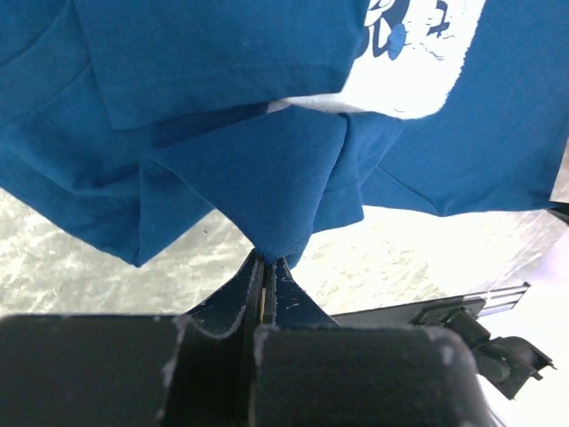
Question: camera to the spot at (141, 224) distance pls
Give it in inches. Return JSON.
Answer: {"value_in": 8.6}

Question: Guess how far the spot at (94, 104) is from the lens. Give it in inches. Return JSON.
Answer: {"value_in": 7.4}

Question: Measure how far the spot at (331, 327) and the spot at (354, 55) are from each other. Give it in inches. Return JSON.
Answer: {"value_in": 9.8}

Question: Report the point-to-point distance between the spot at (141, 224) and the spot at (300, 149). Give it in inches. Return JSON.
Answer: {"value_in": 4.4}

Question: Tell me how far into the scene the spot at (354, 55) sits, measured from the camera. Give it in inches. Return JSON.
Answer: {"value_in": 9.6}

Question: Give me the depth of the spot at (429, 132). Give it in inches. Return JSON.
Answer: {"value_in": 13.0}

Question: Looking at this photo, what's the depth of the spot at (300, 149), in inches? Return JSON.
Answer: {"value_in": 7.7}

